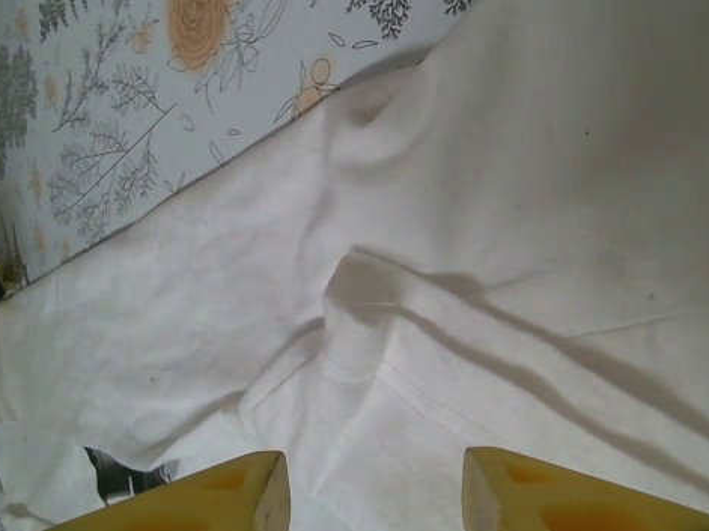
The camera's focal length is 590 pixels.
How far are point column 470, row 399 and point column 318, row 47 from each other?
A) 16.4 centimetres
B) 11.6 centimetres
C) 32.6 centimetres
D) 23.1 centimetres
B

For this image, is point column 249, row 436 less than 10 centimetres away from the camera?
A) No
B) Yes
A

Can you tell me which is farther away, point column 30, row 260 or the cream-white shirt near column 560, row 193?
A) the cream-white shirt near column 560, row 193
B) point column 30, row 260
B

Is point column 231, row 418 or point column 470, row 399 the nearer one?
A) point column 231, row 418
B) point column 470, row 399
B

Tell me how far into the scene point column 684, row 384 sits, measured from the camera.
A) 5.7 centimetres
B) 12.1 centimetres
B

Report the depth value at point column 563, row 443.
A) 14.1 centimetres
B) 29.7 centimetres
C) 62.8 centimetres
D) 6.7 centimetres
A

Is the camera more than 40 centimetres away from point column 318, row 47?
A) Yes
B) No
B

Distance, the cream-white shirt near column 560, row 193 to point column 231, row 418?
A) 14.7 centimetres
B) 9.7 centimetres
A

